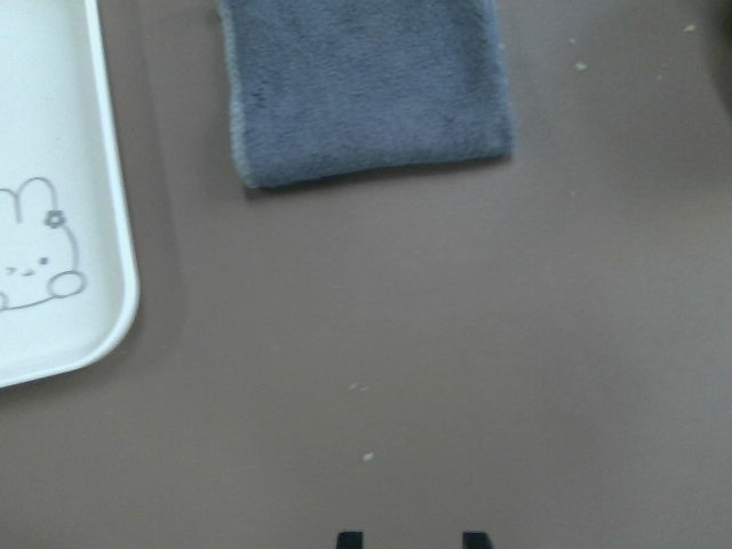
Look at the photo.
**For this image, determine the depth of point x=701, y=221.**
about 21.7 cm

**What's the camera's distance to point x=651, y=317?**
about 21.2 cm

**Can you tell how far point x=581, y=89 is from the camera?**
about 23.4 cm

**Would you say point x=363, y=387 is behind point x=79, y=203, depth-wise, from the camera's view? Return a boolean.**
false

